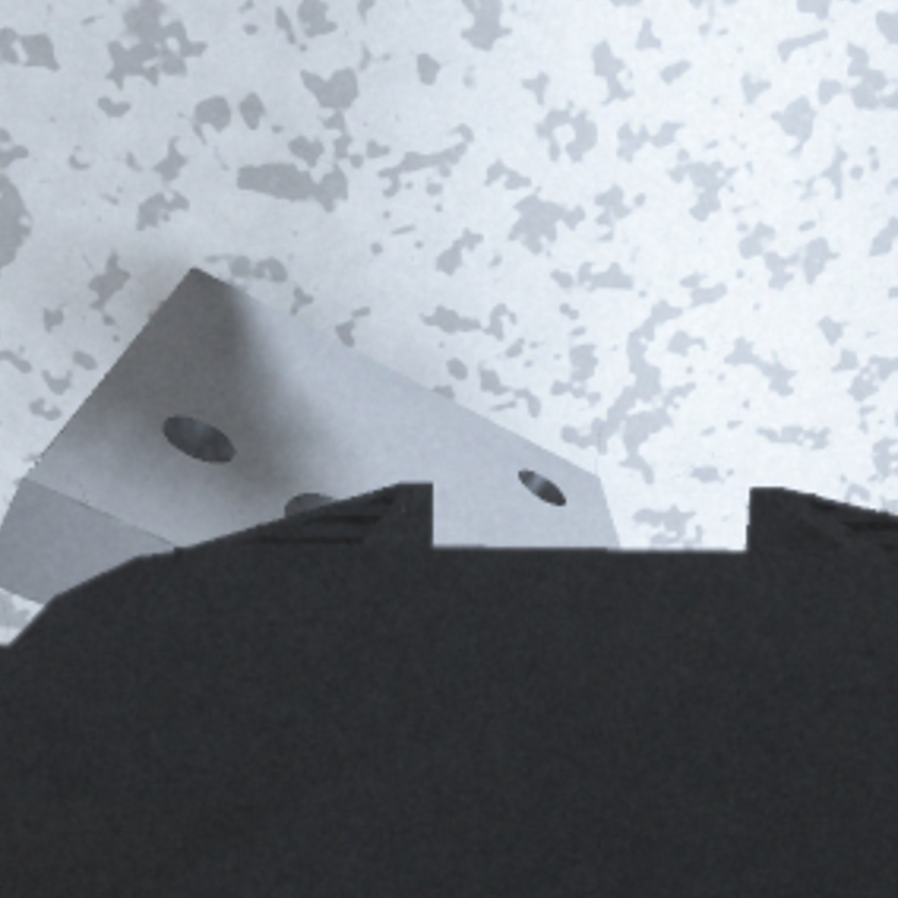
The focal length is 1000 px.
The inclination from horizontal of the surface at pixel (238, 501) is 90°.
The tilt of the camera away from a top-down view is 26°.
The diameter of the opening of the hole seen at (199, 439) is 0.6 inches.
